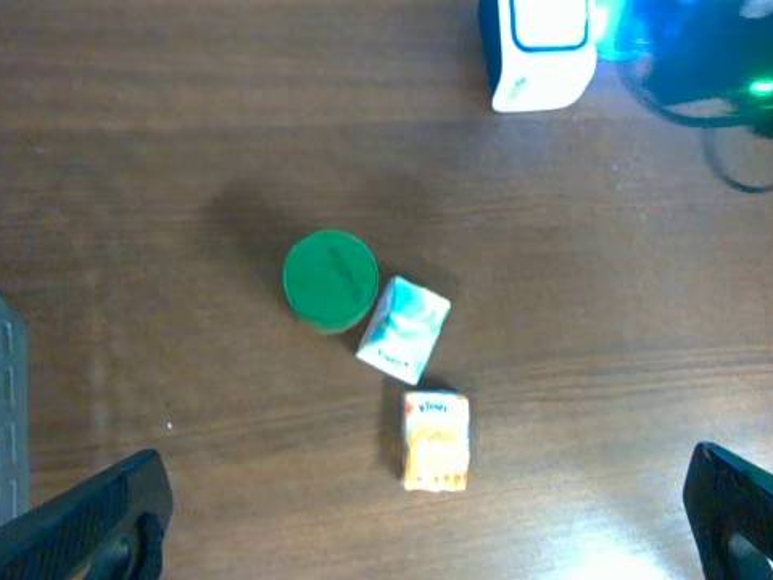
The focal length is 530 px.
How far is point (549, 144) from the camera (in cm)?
50.8
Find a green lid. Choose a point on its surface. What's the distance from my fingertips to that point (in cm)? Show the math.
Where the fingertips would meet: at (425, 476), depth ≈ 9.5 cm
Green lid: at (330, 274), depth ≈ 36.3 cm
Forward = object depth − fingertip depth = 36.3 − 9.5 = 26.8 cm
Right of the fingertips ≈ -6.8 cm
Down from the fingertips ≈ -4.5 cm
Distance = √(forward² + right² + down²) = √(26.8² + (-6.8)² + (-4.5)²) = 28.0 cm
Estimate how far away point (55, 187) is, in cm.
41.1
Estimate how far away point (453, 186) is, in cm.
48.0
